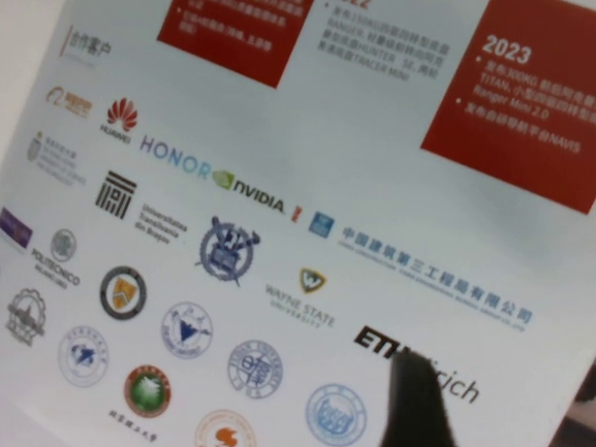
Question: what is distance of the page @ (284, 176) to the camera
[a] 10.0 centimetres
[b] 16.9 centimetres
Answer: b

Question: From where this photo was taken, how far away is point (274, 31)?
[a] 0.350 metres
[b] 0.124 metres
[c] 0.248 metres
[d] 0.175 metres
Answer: d

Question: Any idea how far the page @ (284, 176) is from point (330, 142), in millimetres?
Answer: 15 millimetres

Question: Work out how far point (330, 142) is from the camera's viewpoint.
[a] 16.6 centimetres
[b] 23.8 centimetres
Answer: a

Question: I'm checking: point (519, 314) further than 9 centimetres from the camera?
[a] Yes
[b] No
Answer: a

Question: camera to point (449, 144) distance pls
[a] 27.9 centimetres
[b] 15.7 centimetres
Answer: b

